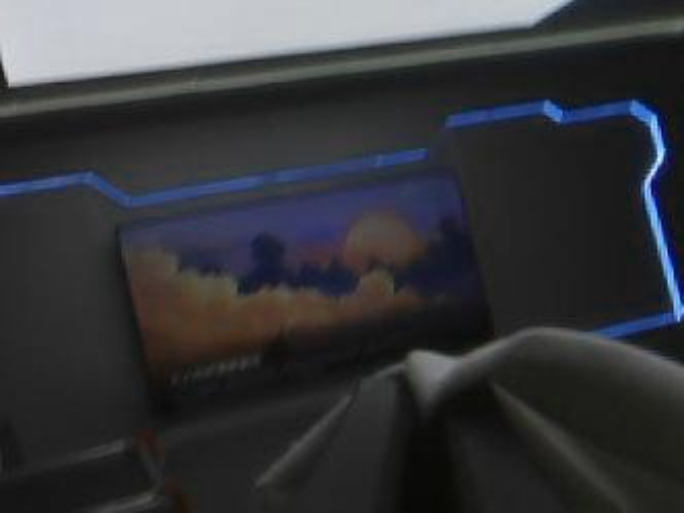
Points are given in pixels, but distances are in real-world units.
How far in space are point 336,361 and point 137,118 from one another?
1157 mm

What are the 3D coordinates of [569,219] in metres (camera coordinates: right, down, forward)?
(0.916, -0.148, 4.045)

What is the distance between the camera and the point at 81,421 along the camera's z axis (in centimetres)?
368.6

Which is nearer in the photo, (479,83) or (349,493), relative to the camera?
(349,493)

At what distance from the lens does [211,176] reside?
379.7cm

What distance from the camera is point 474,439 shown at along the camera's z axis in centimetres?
9.9

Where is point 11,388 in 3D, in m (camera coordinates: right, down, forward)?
(-1.127, 0.446, 3.664)

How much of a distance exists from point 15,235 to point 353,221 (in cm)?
119.8

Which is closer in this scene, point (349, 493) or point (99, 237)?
point (349, 493)

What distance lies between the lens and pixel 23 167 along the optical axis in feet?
12.273

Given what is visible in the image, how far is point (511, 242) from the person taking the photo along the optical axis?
397.1 centimetres

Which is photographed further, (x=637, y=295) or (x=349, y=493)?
(x=637, y=295)

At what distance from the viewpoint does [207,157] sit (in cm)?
380.6

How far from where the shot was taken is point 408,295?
12.604 ft

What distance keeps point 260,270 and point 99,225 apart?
0.598 m

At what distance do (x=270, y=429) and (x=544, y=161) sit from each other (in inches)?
58.81

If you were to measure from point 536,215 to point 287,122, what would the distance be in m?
1.052

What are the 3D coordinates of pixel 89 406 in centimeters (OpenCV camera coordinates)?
(-87.3, 51.9, 369.7)

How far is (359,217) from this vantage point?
3.853m

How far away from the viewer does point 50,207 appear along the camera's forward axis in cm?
374.6

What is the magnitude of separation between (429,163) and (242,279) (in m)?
0.850
